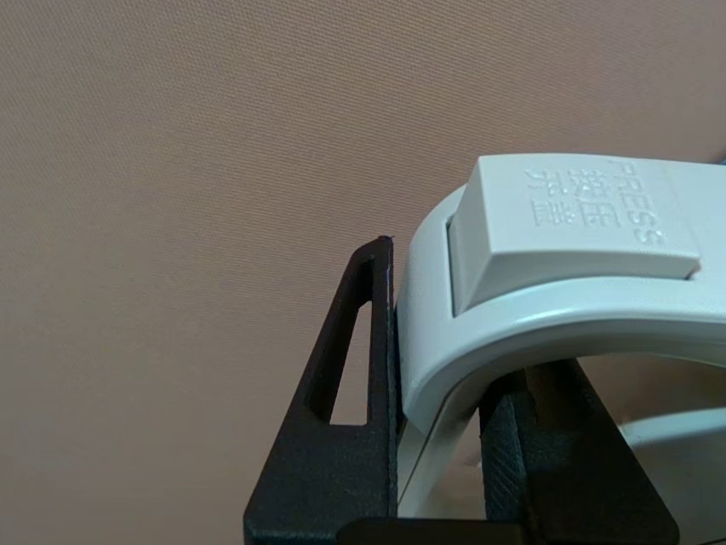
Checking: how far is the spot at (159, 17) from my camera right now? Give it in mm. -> 216
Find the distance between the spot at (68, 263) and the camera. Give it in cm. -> 25.5
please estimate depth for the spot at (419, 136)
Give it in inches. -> 10.5
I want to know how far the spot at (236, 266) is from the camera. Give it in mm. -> 276
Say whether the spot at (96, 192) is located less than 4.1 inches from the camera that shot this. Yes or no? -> no
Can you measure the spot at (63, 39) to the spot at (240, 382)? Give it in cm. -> 18.4
